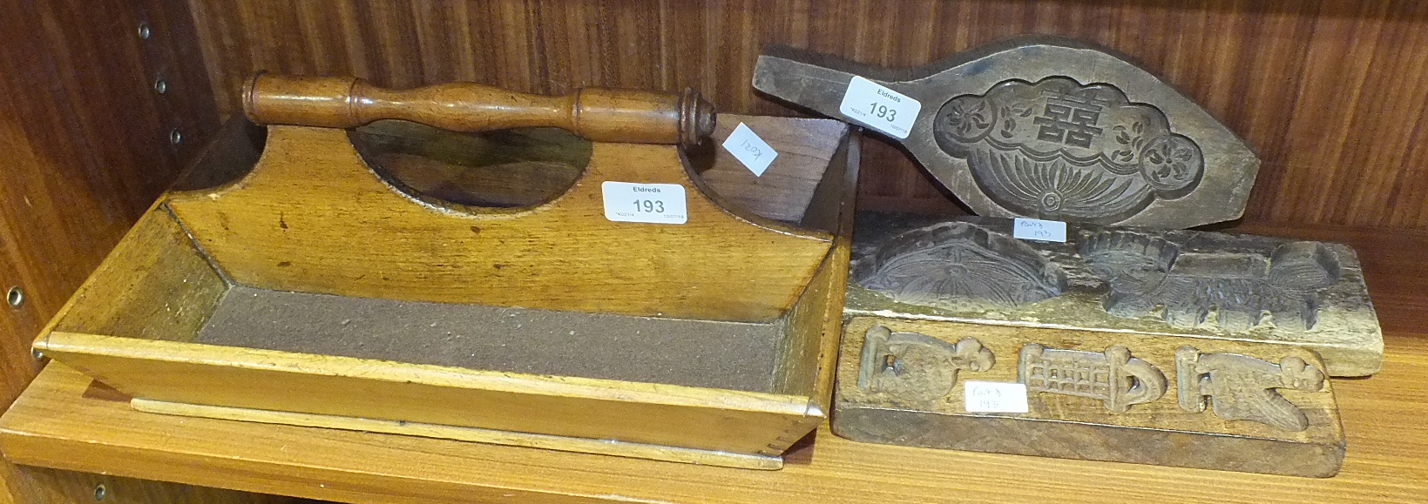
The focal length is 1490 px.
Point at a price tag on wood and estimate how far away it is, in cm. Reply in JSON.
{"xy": [645, 203], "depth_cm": 76.3}
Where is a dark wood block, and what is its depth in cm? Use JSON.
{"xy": [1090, 397], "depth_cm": 71.9}
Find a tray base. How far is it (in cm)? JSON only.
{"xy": [467, 433], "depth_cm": 73.3}
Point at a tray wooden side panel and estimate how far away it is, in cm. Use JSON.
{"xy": [436, 394], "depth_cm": 69.5}
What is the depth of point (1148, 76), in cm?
78.9
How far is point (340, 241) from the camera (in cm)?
81.4
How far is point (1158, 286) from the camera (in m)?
0.792
